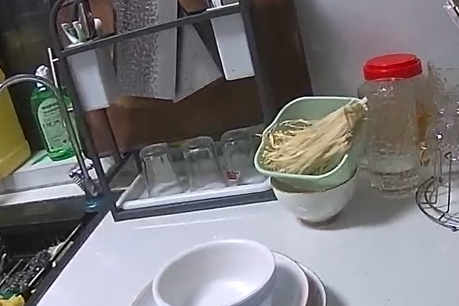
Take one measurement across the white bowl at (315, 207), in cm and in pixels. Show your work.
Real size: about 9.3 cm
Edges: (278, 201), (350, 199)
Size in the image = sqrt((350 - 278)^2 + (201 - 199)^2) = 72 px
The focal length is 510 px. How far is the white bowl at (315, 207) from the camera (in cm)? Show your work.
Distance = focal length * real size / size in the image = 510 * 9.3 / 72 = 65.9 cm
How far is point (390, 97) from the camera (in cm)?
64.9
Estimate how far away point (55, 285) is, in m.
0.681
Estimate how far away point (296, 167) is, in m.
0.647
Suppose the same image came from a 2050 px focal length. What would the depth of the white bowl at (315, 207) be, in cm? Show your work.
Distance = focal length * real size / size in the image = 2050 * 9.3 / 72 = 264.8 cm
